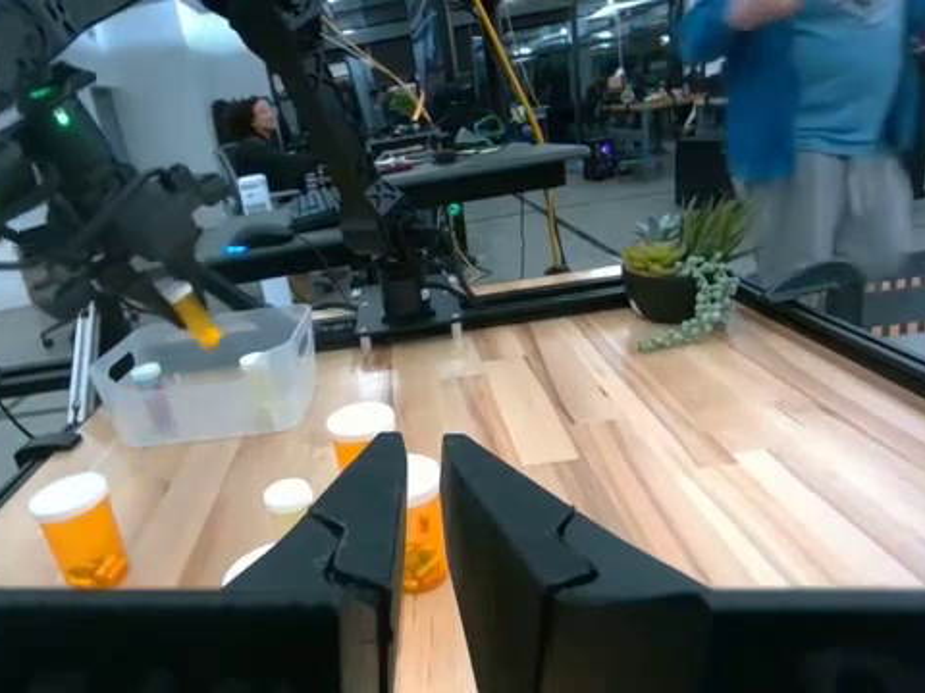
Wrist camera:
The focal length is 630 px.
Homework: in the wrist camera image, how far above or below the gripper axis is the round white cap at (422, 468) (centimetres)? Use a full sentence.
Viewed through the wrist-mounted camera, the round white cap at (422, 468) is displaced vertically from the gripper's boresight by 13.0 cm down.
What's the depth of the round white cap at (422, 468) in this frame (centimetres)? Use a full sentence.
Along the camera's viewing axis, the round white cap at (422, 468) is 35.1 cm out.
